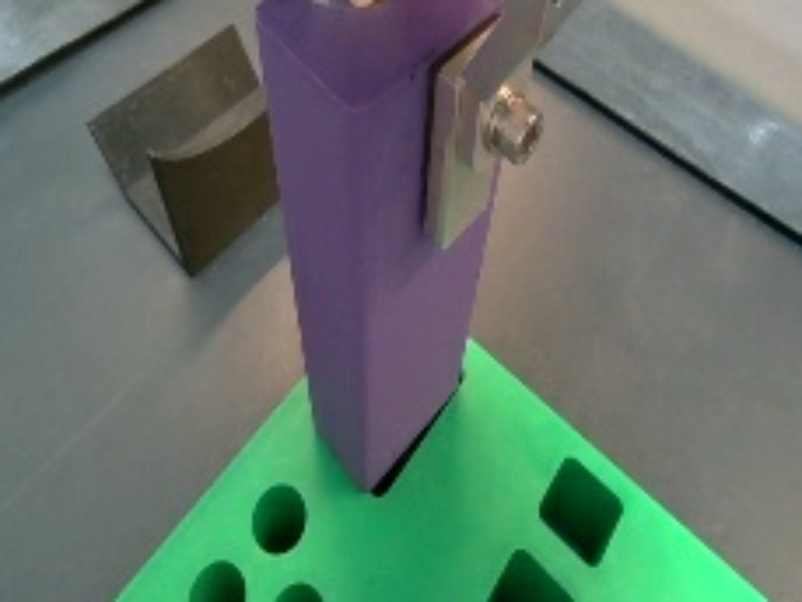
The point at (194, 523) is 5.1 centimeters above the table.
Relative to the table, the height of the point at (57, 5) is 2.6 centimeters.
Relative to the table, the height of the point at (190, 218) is 3.4 centimeters.
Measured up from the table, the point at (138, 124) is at 2.5 centimeters.
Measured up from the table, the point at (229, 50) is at 2.8 centimeters.
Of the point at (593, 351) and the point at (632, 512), the point at (593, 351) is lower.
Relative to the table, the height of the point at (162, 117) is 2.1 centimeters.
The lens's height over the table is 26.7 centimeters.
